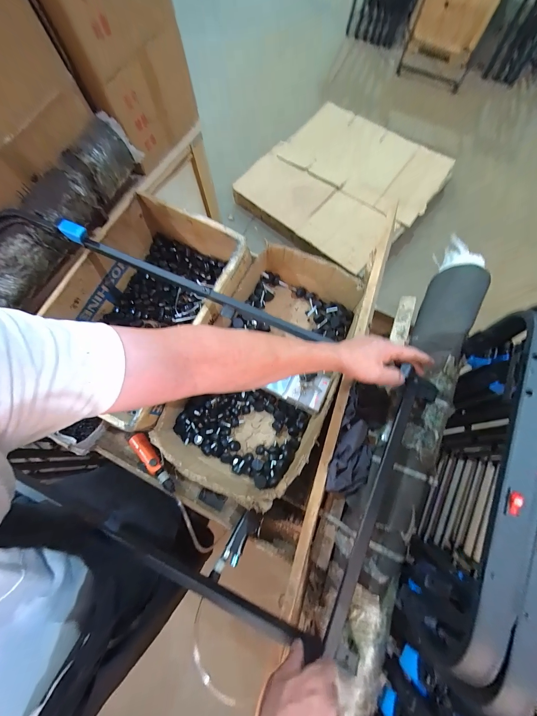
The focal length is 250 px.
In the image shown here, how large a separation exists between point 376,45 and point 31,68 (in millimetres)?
2170

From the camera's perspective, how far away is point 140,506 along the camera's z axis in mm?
613

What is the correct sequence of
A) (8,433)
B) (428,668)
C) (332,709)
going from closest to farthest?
(8,433)
(332,709)
(428,668)

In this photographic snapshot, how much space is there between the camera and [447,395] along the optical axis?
0.513 m

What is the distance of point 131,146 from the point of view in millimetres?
797

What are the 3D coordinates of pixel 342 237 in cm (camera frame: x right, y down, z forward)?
(40.8, -66.2, 138.9)

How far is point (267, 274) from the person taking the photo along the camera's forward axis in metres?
0.766

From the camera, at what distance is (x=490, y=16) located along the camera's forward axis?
5.119ft

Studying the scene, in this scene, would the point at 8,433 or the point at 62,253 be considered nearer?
the point at 8,433

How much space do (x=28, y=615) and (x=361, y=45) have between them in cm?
307.8

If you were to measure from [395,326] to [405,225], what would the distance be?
1.141 meters

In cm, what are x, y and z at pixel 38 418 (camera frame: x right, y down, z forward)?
(-19.8, 5.2, 21.7)

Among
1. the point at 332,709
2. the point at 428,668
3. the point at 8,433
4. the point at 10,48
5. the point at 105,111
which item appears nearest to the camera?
the point at 8,433

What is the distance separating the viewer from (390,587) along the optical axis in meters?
0.424

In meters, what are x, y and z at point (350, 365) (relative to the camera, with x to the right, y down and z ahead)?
(0.137, 0.013, 0.424)

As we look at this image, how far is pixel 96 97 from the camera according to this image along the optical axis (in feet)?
2.400

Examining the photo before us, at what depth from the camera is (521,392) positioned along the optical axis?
315 mm

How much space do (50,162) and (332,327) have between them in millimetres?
907

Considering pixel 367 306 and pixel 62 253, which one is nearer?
pixel 367 306

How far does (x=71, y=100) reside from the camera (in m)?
0.694

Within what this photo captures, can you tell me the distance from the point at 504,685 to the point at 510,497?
7.03 inches

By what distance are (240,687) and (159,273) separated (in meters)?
1.588

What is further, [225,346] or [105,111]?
[105,111]
